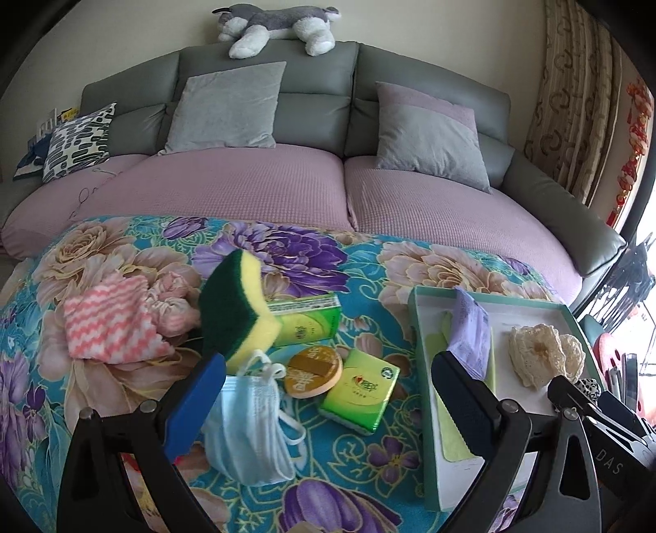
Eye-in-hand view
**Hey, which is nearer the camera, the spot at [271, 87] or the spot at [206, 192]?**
the spot at [206, 192]

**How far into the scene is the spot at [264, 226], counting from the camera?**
roughly 38 centimetres

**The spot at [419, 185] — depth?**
roughly 60 centimetres

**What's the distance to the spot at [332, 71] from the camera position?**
roughly 72 centimetres

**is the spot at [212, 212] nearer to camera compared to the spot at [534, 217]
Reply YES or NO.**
YES

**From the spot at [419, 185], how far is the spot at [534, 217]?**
roughly 55 centimetres

